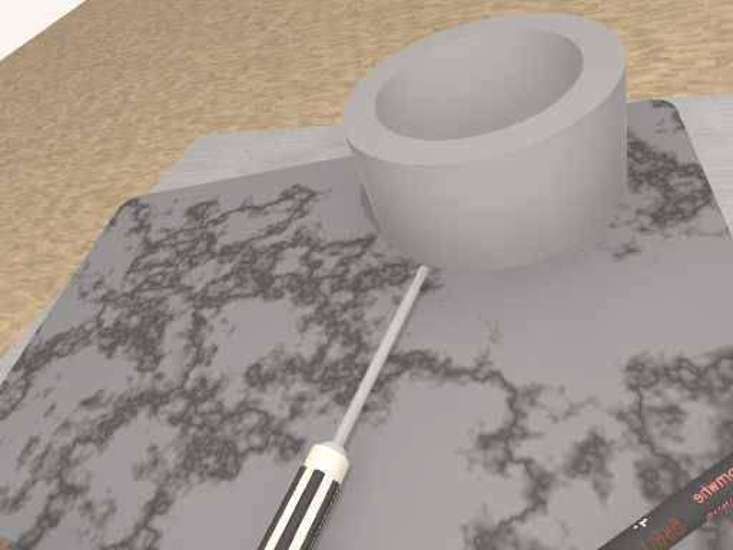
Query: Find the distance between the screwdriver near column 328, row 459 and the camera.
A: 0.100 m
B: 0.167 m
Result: B: 0.167 m
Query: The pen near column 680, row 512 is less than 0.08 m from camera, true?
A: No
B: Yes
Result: A: No
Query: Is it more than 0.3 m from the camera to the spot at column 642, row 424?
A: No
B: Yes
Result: A: No
